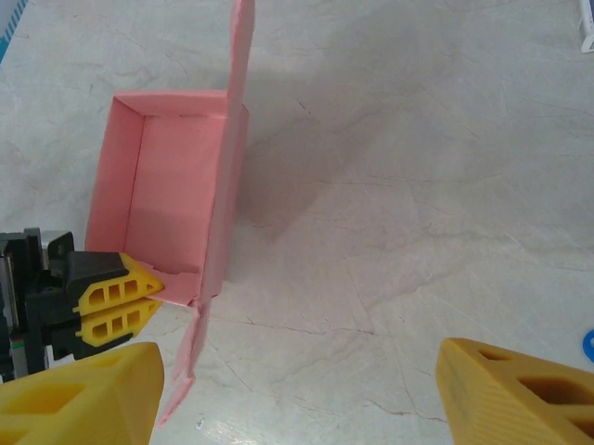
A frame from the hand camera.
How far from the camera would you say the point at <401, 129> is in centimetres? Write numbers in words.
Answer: twenty-nine centimetres
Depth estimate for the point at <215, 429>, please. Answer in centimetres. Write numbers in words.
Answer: twenty-nine centimetres
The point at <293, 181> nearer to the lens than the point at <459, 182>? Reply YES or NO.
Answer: NO
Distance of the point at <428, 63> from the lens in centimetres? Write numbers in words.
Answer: twenty-nine centimetres
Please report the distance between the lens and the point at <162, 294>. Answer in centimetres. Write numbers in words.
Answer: twenty-seven centimetres
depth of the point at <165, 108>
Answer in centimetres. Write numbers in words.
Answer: thirty centimetres
